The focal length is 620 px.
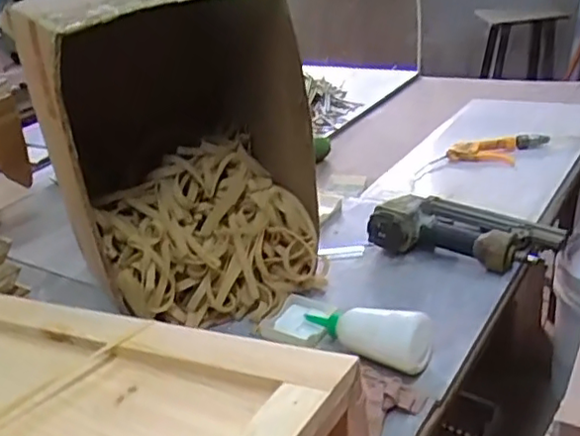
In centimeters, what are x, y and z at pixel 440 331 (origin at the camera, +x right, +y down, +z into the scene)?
(17.2, 12.9, 70.4)

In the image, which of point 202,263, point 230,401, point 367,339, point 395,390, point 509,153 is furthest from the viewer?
point 509,153

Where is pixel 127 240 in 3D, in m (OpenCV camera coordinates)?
(-0.197, 0.027, 0.746)

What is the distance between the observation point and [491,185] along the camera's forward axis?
3.754ft

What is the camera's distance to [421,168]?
1.149 metres

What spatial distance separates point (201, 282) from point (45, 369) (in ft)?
1.308

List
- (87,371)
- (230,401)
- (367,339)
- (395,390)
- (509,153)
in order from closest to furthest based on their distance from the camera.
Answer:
1. (230,401)
2. (87,371)
3. (395,390)
4. (367,339)
5. (509,153)

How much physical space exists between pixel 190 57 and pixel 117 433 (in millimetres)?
578

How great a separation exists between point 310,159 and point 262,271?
155 mm

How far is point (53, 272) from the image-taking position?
3.124 feet

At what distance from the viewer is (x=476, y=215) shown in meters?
0.891

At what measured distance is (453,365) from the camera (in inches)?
26.60

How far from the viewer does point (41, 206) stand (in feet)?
3.634

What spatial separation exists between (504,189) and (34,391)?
38.26 inches

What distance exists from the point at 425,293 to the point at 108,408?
1.754 feet

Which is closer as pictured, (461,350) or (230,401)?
(230,401)

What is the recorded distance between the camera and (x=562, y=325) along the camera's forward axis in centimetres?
134.1

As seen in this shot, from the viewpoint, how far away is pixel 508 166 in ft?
3.753

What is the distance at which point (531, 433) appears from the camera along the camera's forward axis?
120.8 centimetres

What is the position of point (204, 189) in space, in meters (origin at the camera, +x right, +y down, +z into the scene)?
(-0.110, -0.036, 0.795)

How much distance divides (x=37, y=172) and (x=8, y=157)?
0.092 metres

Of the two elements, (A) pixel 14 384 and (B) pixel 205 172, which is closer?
(A) pixel 14 384
